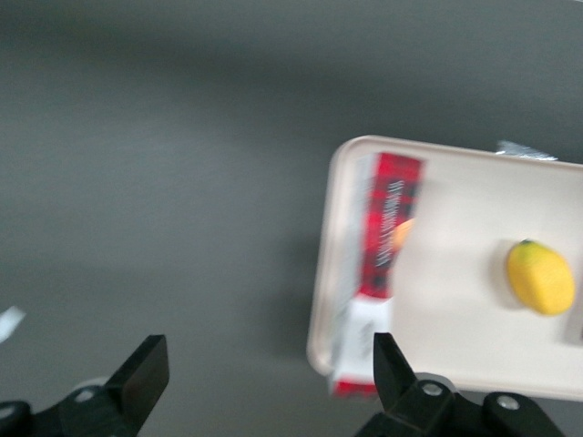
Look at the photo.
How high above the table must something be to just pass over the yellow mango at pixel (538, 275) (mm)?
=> ~37 mm
